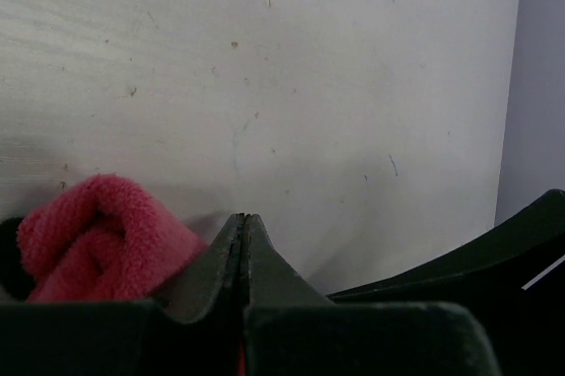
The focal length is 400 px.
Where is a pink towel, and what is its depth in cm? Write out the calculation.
Location: (104, 243)
Edge pixels: (18, 240), (194, 234)
Apparent size = sqrt((194 - 18)**2 + (240 - 234)**2) = 176 px
Actual size ~ 4.8 cm
Depth = focal length * actual size / apparent size = 400 * 4.8 / 176 = 10.9 cm
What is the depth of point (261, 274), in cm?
9.0
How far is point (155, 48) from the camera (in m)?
0.130
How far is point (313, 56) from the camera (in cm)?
20.1
